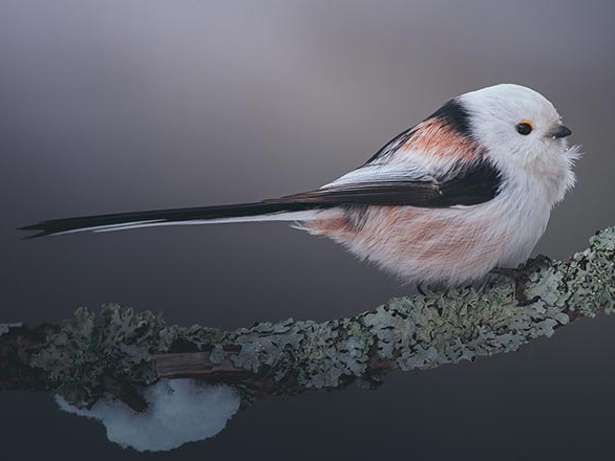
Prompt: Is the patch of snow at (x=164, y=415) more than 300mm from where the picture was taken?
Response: no

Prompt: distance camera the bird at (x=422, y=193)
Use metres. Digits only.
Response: 0.244

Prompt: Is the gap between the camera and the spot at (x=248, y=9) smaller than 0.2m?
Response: no

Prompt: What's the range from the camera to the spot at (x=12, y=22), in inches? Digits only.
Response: 11.4

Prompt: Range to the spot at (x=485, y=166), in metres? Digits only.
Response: 0.244

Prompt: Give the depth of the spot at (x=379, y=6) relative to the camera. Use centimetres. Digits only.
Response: 29.5

